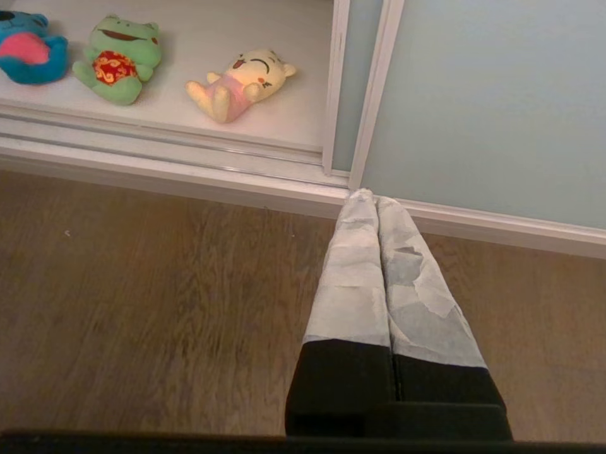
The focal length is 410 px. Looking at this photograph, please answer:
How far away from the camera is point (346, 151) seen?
699 millimetres

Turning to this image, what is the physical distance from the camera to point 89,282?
2.509ft

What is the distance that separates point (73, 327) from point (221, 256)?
0.28 metres

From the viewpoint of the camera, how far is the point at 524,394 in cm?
69.3

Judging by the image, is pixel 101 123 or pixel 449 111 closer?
pixel 449 111

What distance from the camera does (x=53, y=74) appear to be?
2.723ft

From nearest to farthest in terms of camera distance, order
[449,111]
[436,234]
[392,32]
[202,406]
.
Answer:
1. [392,32]
2. [449,111]
3. [202,406]
4. [436,234]

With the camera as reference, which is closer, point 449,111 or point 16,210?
point 449,111

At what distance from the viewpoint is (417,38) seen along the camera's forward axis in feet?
1.41

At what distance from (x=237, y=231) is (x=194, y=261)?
0.323ft

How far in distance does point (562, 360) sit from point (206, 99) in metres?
0.83

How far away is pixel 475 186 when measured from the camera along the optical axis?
0.66 meters

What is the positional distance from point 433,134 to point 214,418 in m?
0.56

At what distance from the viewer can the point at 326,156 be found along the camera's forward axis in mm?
727

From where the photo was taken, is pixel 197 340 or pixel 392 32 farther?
pixel 197 340

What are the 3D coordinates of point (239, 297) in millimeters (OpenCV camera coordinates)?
(-114, 130, 756)

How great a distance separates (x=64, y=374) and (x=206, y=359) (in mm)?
229

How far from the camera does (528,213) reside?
0.71m

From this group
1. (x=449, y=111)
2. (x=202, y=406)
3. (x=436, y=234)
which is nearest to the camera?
(x=449, y=111)

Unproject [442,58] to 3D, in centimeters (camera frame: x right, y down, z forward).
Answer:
(15.9, -19.3, 44.9)

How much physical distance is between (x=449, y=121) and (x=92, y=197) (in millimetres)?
694

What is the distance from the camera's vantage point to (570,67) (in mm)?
429

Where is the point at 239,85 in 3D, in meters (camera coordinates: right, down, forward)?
(-0.116, -0.264, 0.767)
